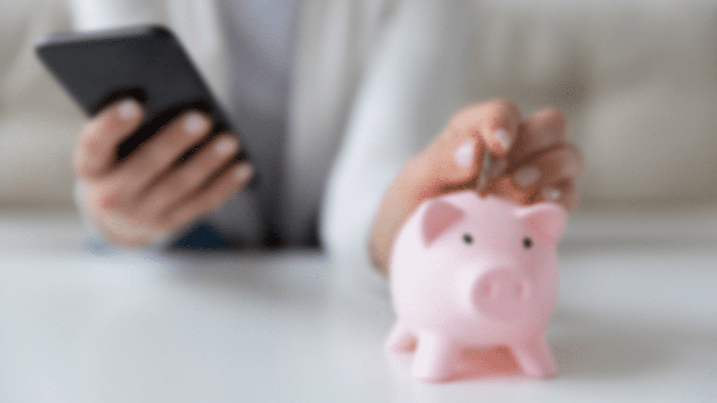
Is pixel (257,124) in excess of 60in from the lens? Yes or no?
No.
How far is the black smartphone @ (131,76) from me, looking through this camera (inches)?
Approximately 21.5in.
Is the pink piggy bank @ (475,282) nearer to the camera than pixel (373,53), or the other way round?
That's the pink piggy bank @ (475,282).
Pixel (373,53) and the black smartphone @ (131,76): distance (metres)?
It comes to 0.204m.
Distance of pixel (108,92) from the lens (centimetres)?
About 55.7cm from the camera.
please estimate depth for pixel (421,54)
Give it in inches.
About 25.8in from the camera.
